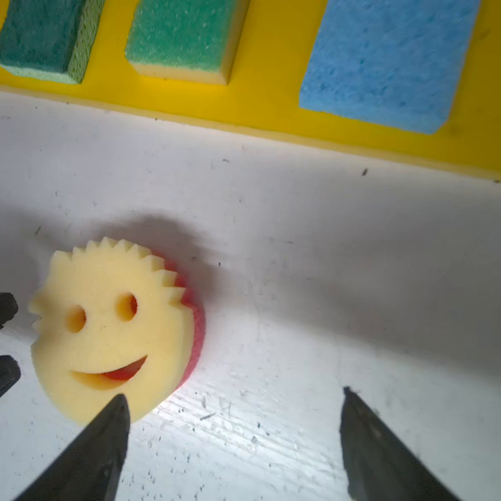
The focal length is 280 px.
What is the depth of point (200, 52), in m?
0.173
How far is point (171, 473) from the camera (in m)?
0.184
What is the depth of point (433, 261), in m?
0.161
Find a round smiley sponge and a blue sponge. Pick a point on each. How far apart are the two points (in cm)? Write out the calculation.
Round smiley sponge: at (118, 326), depth ≈ 16.4 cm
Blue sponge: at (391, 47), depth ≈ 15.0 cm
Gap across the image ≈ 20.8 cm
Depth gap = 16.4 - 15.0 = 1.4 cm
Total distance = √(gap across the image² + depth gap²) = √(20.8² + 1.4²) = 20.8 cm
